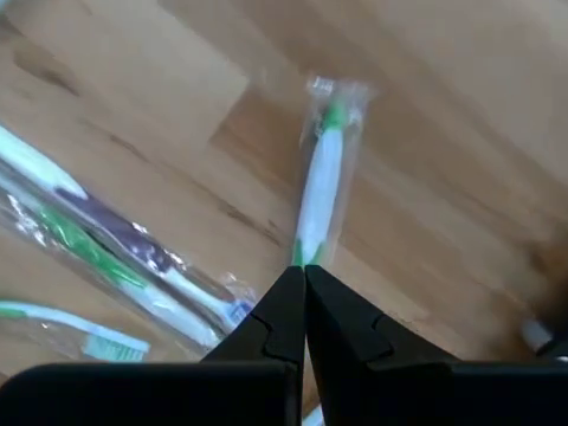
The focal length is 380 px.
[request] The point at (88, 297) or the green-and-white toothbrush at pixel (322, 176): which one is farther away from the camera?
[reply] The point at (88, 297)
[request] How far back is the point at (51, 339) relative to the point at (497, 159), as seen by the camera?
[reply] 4 centimetres
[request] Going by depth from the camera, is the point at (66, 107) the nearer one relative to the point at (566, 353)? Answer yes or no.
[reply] Yes
